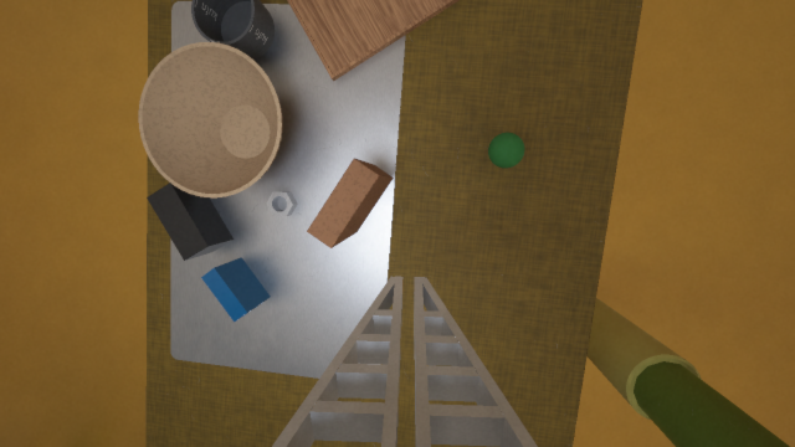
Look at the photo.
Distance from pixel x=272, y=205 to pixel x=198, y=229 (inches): 4 inches
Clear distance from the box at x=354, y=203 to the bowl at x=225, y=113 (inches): 3 inches
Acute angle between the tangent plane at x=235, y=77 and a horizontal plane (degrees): 57°
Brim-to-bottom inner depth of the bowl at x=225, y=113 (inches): 3 inches
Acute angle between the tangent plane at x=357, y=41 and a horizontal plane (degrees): 0°
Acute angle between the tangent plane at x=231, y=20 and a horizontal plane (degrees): 0°
